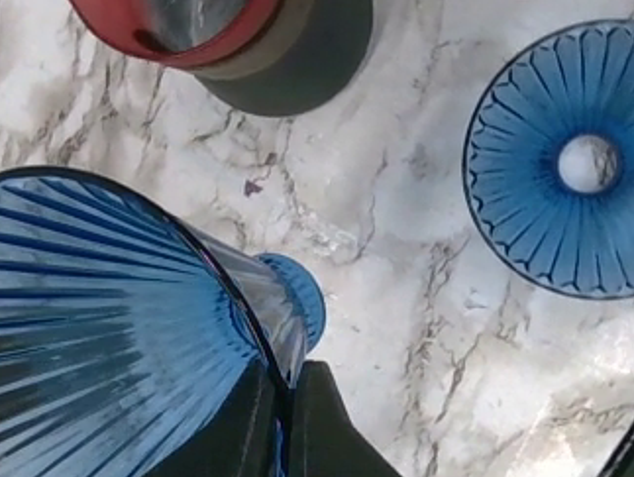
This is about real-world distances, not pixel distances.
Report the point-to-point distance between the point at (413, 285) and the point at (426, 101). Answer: about 86 mm
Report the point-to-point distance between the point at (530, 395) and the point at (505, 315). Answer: about 40 mm
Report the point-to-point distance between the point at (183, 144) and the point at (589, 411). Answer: about 233 mm
